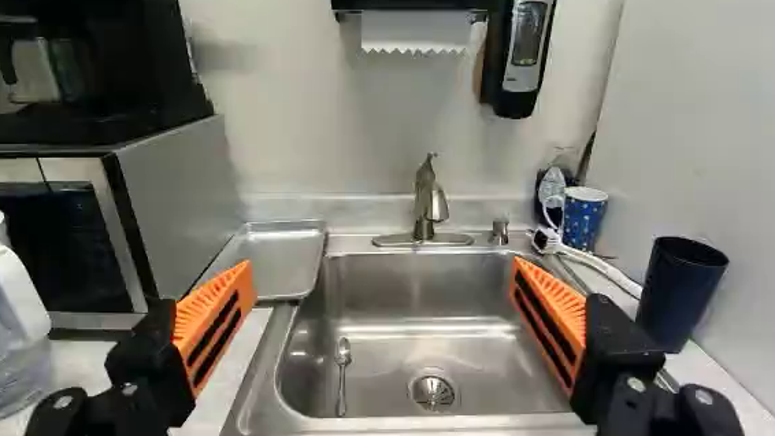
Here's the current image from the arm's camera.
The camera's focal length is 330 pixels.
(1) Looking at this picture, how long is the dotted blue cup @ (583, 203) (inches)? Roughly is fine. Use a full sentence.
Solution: The maximum extent of the dotted blue cup @ (583, 203) is roughly 6 inches.
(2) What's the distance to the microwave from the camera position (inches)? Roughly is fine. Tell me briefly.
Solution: The microwave appears at a camera distance of 18 inches.
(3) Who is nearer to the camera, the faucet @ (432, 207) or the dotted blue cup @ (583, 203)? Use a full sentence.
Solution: Of the faucet @ (432, 207) and the dotted blue cup @ (583, 203), the lower depth value goes to the faucet.
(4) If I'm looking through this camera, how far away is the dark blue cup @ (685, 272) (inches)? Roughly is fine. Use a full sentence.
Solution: Measured from the camera, the dark blue cup @ (685, 272) is 18 inches away.
